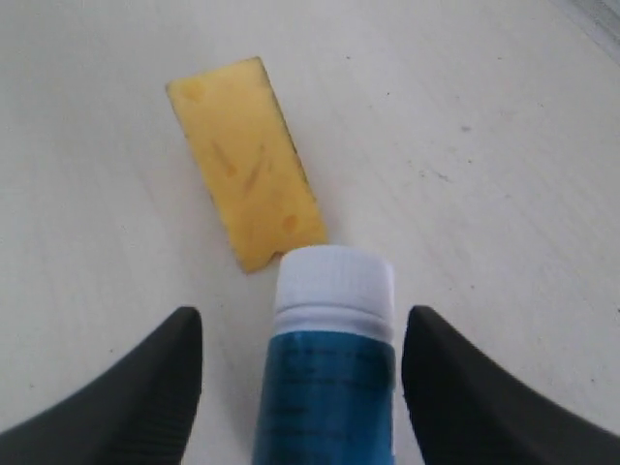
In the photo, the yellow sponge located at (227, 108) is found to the left of the gripper.
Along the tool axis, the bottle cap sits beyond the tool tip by 0.6 centimetres.
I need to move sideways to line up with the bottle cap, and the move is 0.4 centimetres to the right.
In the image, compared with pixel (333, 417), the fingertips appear higher.
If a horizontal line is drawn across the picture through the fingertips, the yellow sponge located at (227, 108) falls above it.
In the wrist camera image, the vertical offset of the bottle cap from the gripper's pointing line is 1.6 centimetres up.
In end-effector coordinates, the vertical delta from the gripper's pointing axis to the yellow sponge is 4.8 centimetres up.
